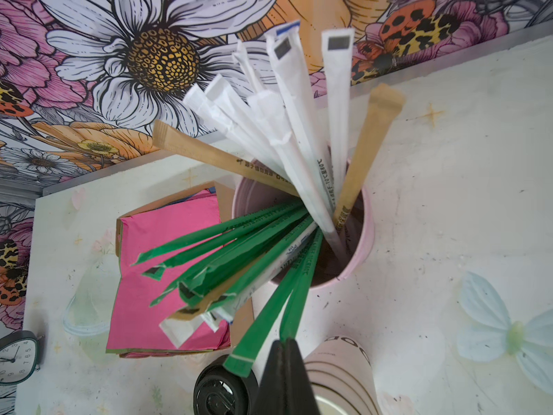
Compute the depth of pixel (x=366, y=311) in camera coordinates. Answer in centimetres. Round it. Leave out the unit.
28
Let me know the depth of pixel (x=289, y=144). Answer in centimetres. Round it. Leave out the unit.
11
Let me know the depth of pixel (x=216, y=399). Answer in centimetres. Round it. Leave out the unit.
30
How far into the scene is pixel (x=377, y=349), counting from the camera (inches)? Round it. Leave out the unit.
11
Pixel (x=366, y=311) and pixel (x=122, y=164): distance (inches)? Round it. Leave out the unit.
22
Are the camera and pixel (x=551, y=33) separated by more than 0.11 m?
yes
